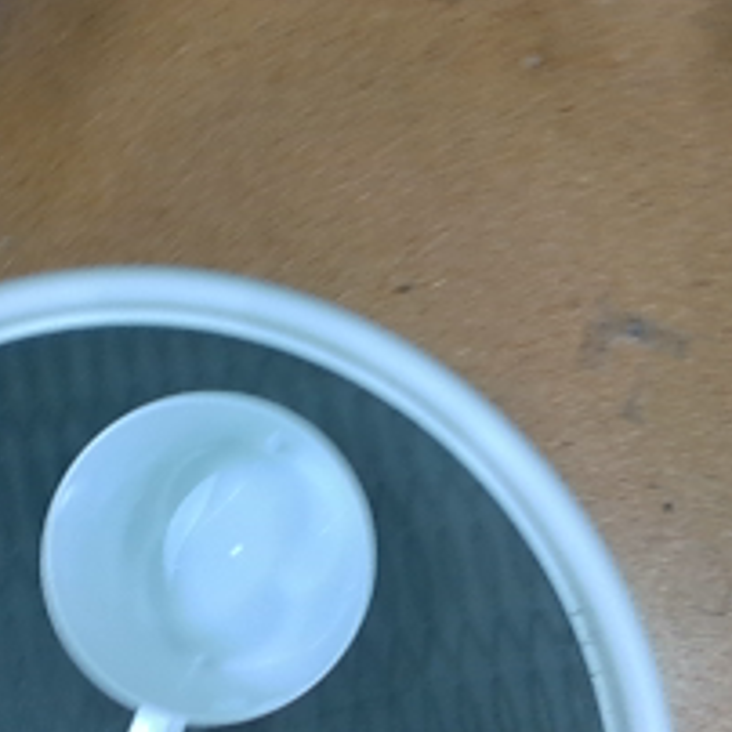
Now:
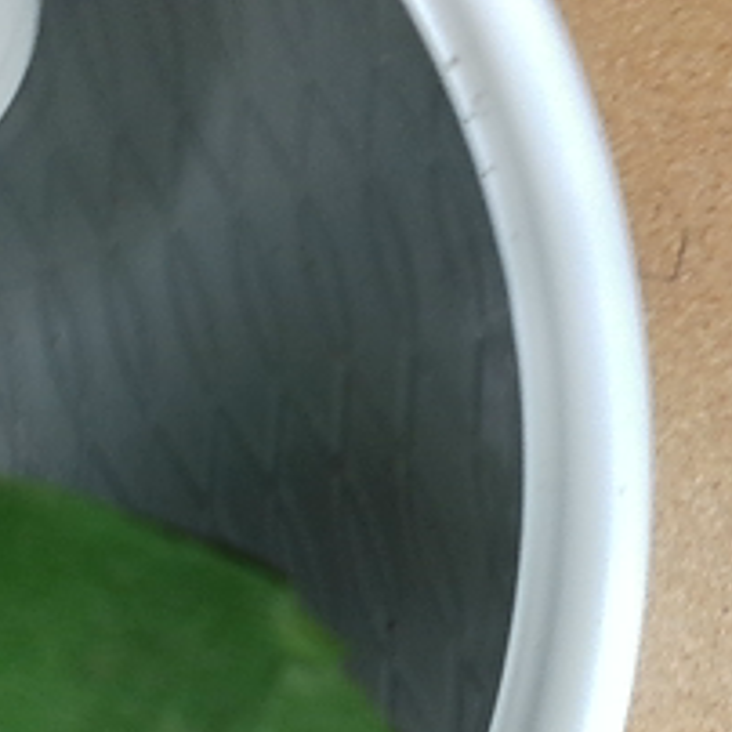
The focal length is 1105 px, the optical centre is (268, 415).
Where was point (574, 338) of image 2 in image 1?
out of view
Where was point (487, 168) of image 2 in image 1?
[597, 670]
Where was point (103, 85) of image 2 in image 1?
[389, 606]
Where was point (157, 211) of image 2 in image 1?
[416, 678]
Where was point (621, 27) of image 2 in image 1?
[687, 428]
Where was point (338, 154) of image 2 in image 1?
[515, 654]
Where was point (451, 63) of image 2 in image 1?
[578, 611]
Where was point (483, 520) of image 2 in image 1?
out of view
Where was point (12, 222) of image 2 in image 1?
[338, 679]
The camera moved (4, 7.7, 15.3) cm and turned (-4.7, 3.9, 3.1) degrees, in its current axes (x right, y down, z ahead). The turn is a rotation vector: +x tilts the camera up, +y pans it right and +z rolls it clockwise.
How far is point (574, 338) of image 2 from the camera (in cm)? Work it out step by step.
Same point in image 1: out of view, so can't triangulate
Depth ≈ 15.7 cm
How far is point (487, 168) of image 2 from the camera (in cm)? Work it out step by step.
Same point in image 1: (597, 670)
Lens distortion: small
Corrected for the turn = (597, 670) rotated by (4.7, -3.9, -3.1) degrees = (523, 557)
Disparity in y = 557 - 168 = 389 px
Pixels from centre = 557 - 415 = 142 px
Depth = (focal length * move down - pixels from centre * move ahead) / disparity = (1105 * 7.7 - 142 * 15.3) / 389 = (8508.5 - 2172.6) / 389 = 6335.9 / 389 = 16.3 cm
